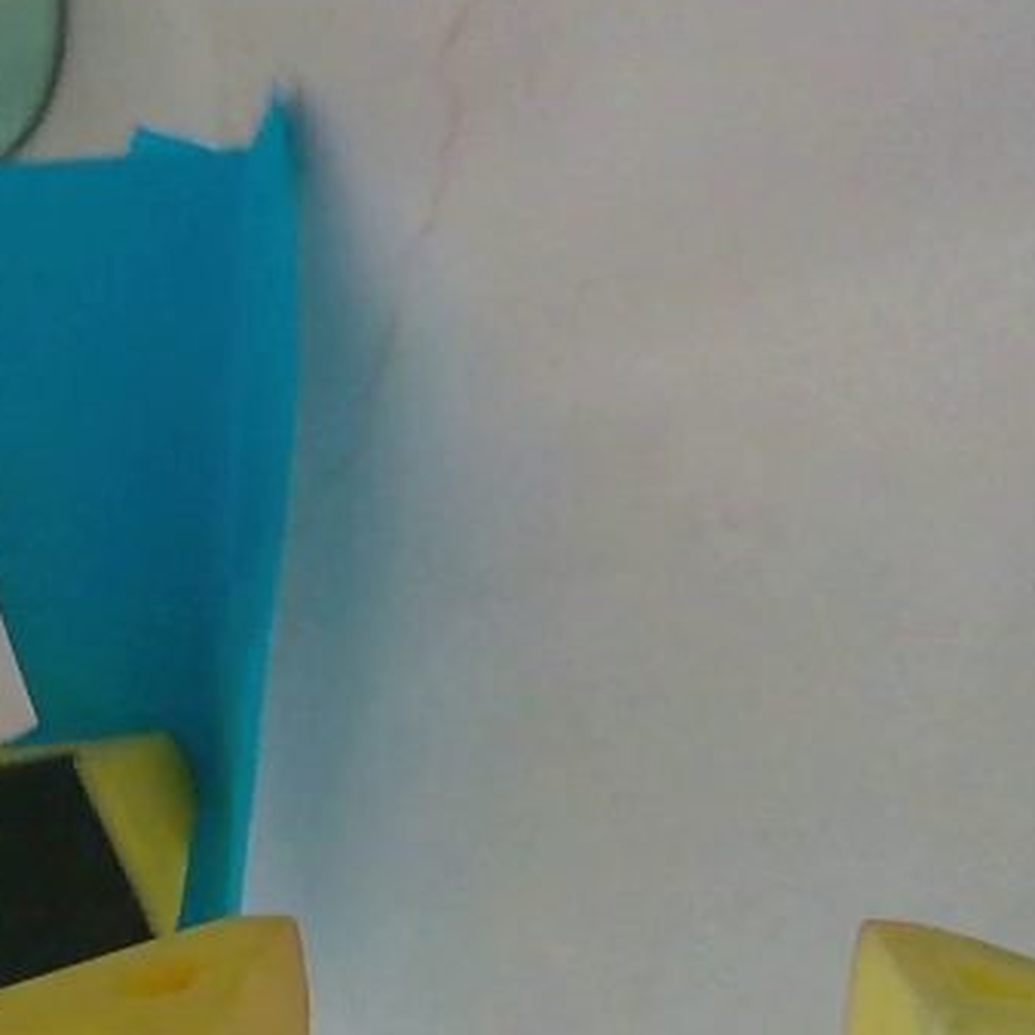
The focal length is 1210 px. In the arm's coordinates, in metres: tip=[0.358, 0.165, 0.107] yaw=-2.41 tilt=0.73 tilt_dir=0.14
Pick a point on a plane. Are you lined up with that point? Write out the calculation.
Plane: pixel (108, 427)
Where the gripper would land if it went straight down: (970, 744)
Gap right in the image ≈ -0.154 m
Gap up in the image ≈ 0.044 m
Image right, in the arm's axes = (cos(yaw), sin(yaw)) = (cos(-2.41), sin(-2.41)) = (-0.744, -0.668)
Image up, in the arm's axes = (-sin(yaw), cos(yaw)) = (0.668, -0.744)
Move = gap right · image right + gap up · image up = -0.154 · (-0.744, -0.668) + 0.044 · (0.668, -0.744) = (0.144, 0.070) m
New position = tip + move = (0.358, 0.165) + (0.144, 0.070) = (0.502, 0.235) m
Length of the move = √(0.144² + 0.070²) = 0.160 m
Lined up (within 0.02 m)? 0.160 ≥ 0.02, so no
